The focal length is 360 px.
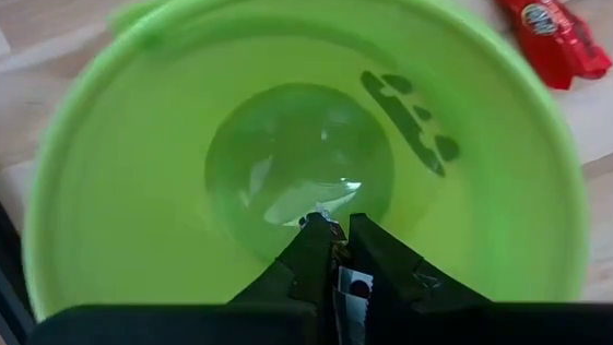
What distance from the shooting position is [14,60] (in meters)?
0.188

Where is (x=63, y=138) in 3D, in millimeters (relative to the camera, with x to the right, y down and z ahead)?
(-59, -8, 86)

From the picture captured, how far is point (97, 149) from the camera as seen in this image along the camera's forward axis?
3.81 inches

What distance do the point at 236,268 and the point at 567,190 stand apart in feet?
0.495

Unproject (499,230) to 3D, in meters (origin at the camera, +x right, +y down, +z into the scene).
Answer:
(0.067, 0.020, 0.122)

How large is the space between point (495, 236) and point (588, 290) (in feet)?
0.551

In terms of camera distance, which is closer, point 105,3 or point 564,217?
point 564,217

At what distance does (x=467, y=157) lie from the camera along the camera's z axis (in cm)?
13.1

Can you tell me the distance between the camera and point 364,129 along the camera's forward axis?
0.196 metres

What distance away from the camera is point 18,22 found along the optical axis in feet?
0.607

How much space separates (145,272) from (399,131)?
128 millimetres

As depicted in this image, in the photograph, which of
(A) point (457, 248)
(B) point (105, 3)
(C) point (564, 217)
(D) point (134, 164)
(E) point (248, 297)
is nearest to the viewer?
(E) point (248, 297)

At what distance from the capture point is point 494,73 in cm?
9.2

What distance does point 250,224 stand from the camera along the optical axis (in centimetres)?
20.5

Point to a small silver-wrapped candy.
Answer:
(350, 289)

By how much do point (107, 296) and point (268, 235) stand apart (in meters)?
0.105

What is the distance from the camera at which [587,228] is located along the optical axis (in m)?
0.095

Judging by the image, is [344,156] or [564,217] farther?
[344,156]
